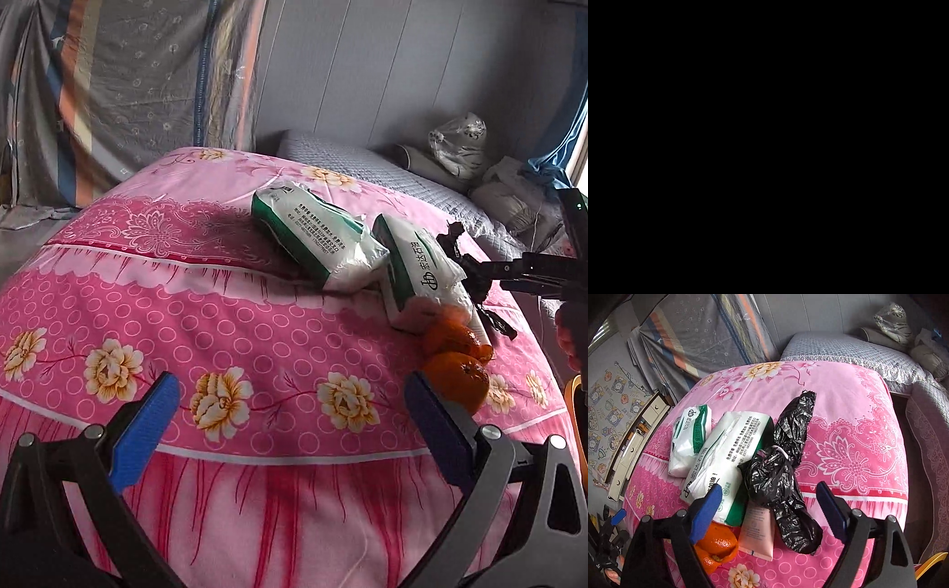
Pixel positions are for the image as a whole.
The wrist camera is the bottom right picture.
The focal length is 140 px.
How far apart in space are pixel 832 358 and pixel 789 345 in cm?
43.4

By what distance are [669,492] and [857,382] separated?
47.1 centimetres

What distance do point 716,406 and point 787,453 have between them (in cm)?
26.6

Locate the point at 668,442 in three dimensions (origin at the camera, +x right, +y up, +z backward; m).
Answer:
(-0.292, 0.017, -0.326)

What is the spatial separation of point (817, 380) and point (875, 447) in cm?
20.4

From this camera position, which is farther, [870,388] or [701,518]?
[870,388]

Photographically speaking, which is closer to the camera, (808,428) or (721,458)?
(721,458)

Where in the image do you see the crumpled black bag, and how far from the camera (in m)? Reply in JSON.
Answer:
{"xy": [786, 472], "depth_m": 0.138}

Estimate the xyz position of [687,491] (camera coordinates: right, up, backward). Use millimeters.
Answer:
(-104, -56, -150)

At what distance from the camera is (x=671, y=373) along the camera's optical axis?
1354 millimetres

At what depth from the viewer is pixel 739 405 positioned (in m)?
0.308

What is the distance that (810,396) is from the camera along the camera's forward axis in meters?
0.175

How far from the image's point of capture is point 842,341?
79.7cm

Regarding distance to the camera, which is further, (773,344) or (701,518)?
(773,344)

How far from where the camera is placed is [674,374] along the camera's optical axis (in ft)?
4.451

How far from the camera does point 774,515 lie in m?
0.140

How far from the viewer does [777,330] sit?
121.0 cm

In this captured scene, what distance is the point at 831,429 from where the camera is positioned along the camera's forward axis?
0.200 meters
